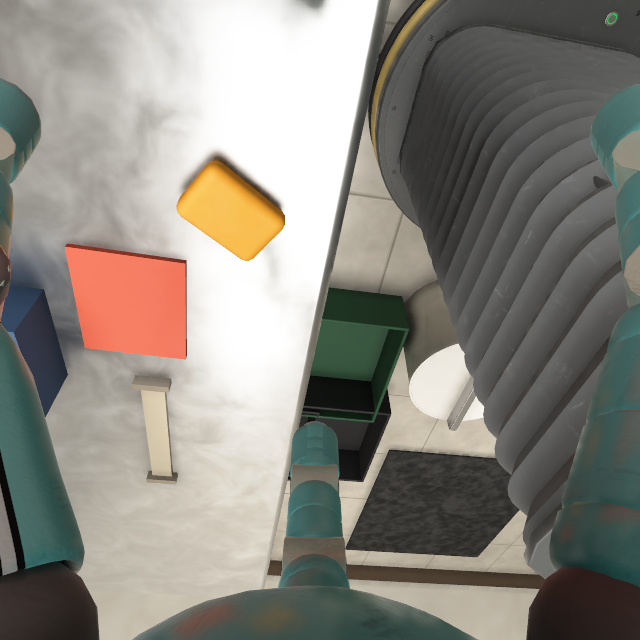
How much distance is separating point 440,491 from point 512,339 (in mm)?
2041

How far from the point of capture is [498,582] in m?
2.93

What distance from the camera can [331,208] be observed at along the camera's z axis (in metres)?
0.36

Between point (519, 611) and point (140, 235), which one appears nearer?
point (140, 235)

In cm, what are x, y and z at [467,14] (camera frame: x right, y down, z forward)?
(25.0, -51.7, 79.8)

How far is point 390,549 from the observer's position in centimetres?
270.0

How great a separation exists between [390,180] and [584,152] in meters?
0.60

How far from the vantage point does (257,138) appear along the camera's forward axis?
32.5cm

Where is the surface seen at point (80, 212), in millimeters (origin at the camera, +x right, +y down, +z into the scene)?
(-183, -82, 360)

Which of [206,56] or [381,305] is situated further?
[381,305]

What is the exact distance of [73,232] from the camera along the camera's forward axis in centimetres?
37.1

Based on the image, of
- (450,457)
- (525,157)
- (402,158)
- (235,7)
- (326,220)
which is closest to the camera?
(235,7)

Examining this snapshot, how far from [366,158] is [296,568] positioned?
1.20m

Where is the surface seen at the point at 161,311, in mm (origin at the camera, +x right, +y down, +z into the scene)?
(-141, -8, 419)

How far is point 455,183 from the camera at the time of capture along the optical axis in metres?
0.65

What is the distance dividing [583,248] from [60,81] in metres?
0.38

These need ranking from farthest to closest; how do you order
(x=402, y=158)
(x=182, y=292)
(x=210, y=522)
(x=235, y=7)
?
(x=402, y=158)
(x=210, y=522)
(x=182, y=292)
(x=235, y=7)

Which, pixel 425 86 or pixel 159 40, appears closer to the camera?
pixel 159 40

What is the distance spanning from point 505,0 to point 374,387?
1198 millimetres

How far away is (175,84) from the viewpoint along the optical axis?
30.2cm

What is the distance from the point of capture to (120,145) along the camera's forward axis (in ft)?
1.07

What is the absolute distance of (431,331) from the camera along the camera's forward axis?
132.8 centimetres
